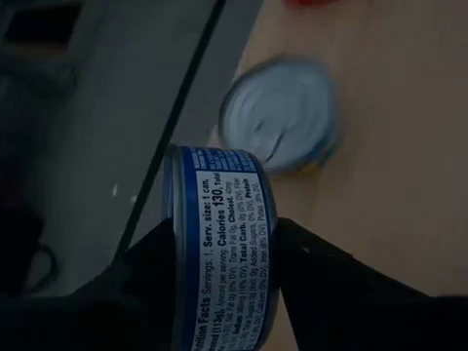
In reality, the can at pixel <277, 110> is 0.081 m wide.
